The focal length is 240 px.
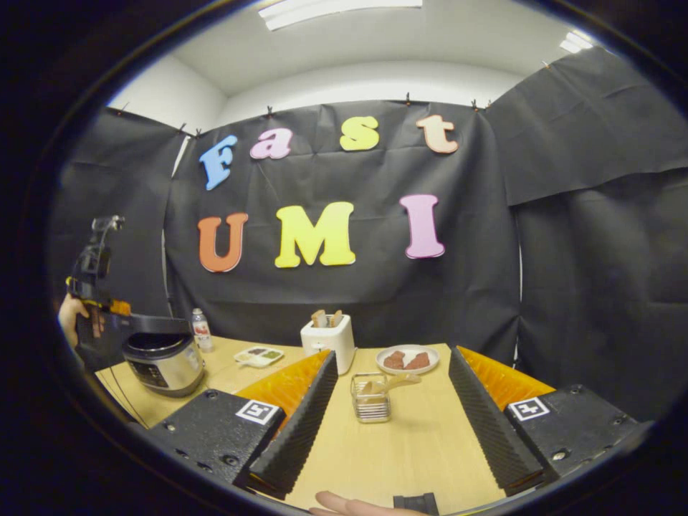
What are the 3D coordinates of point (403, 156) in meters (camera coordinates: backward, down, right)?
(-0.977, -0.553, 0.264)

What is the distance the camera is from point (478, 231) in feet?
2.844

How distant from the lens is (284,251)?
99.4 centimetres

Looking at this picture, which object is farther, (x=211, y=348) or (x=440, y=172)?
(x=440, y=172)

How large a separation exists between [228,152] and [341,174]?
710 mm

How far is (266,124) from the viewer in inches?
42.07

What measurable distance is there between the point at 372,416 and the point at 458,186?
39.81 inches

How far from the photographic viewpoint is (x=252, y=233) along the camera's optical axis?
1006 millimetres

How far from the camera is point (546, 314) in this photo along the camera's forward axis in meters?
0.620

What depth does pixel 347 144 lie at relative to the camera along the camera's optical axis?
3.367ft

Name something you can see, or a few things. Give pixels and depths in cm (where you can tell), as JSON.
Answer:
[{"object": "wire chopstick holder", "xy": [370, 402]}, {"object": "wooden spoon", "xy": [395, 382], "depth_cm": 33.2}]

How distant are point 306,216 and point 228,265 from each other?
1.490 ft

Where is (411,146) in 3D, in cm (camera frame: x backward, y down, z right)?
(-98.1, -62.9, 30.7)

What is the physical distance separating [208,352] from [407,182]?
1.181 metres

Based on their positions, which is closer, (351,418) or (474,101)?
(351,418)

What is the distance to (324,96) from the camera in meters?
1.090

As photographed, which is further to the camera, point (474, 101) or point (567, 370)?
point (474, 101)

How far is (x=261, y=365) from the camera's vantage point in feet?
2.157
